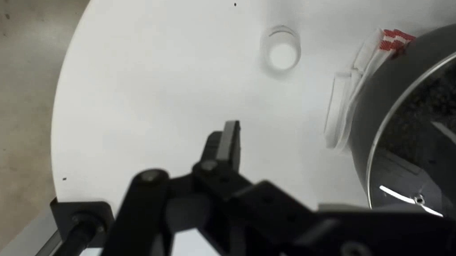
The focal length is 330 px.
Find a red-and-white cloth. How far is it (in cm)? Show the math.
Pixel: (384, 45)
Opposite edges: (325, 139), (390, 29)
Size in pixels = √((390 - 325)² + (139 - 29)²) = 128 px
Physical size ≈ 14.6 cm
Distance from the camera = focal length · physical size / size in pixels = 330 · 14.6 / 128 = 37.6 cm
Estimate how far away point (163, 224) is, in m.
0.092
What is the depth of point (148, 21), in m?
0.374
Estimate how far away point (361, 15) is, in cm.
35.9
